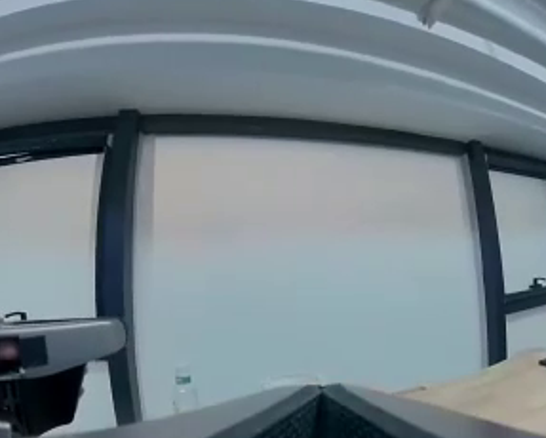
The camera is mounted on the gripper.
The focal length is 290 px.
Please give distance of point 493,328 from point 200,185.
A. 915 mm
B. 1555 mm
B.
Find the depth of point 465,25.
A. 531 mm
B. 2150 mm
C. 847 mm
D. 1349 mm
C.
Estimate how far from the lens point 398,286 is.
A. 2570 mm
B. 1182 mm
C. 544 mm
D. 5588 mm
B.
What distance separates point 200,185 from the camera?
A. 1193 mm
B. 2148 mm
A.
